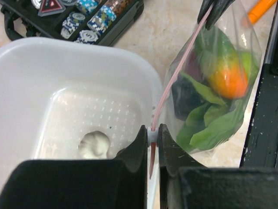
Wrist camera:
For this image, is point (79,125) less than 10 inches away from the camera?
No.
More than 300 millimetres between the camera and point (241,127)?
Yes.
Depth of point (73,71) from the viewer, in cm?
I'd estimate 38.2 centimetres.
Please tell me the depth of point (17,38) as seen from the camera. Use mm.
Approximately 464 millimetres.
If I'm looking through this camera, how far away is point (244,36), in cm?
I'd estimate 21.6 centimetres.
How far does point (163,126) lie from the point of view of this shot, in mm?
Somewhere near 142 millimetres.
